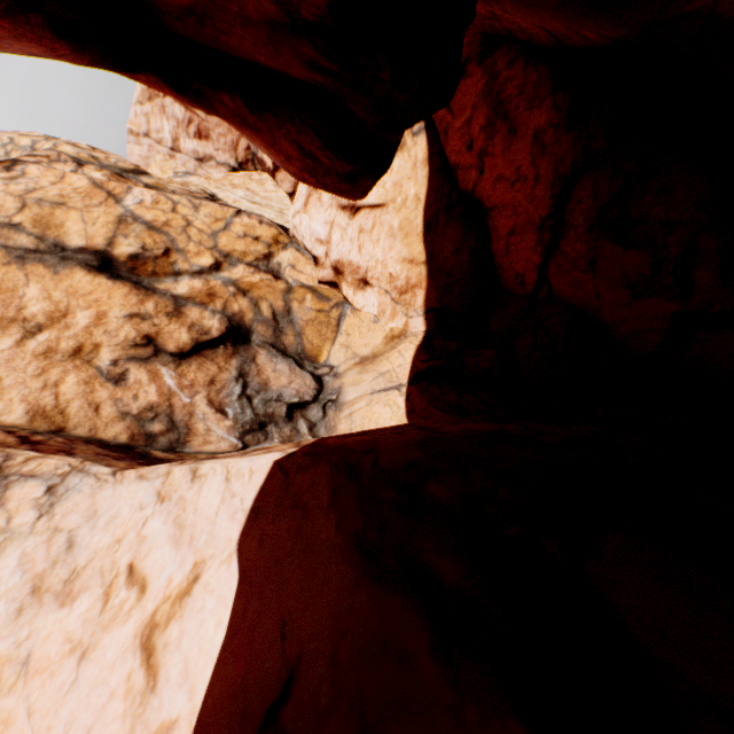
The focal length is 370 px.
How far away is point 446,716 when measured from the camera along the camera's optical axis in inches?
108

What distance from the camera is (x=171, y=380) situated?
509 inches

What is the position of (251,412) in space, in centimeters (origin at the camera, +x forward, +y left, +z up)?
(1373, 431, -169)

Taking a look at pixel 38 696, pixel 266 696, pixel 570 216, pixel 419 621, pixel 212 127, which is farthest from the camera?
pixel 212 127

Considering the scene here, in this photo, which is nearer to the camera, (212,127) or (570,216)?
(570,216)

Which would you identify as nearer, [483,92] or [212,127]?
[483,92]

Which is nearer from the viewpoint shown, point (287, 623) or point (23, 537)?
point (287, 623)

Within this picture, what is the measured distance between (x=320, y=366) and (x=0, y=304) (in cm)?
1073

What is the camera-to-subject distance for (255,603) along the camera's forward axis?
4066mm

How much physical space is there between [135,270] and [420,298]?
10798 mm

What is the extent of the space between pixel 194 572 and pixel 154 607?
670 mm

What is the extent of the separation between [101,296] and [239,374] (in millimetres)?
5409

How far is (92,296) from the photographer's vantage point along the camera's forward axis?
12.9 m

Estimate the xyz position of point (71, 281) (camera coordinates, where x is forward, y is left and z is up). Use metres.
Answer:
(12.84, 10.34, 2.99)

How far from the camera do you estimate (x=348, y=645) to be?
11.0 ft

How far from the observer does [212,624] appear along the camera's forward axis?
418cm

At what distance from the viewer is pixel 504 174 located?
11.0 meters

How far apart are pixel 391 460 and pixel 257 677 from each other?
2.47 meters

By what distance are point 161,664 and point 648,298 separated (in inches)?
468

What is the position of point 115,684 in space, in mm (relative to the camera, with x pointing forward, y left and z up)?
(4344, 2980, -3753)

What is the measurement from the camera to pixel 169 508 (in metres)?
6.13

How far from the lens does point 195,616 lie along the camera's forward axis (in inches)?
171

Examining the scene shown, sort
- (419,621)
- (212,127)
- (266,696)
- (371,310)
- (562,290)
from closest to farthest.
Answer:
(419,621)
(266,696)
(562,290)
(371,310)
(212,127)
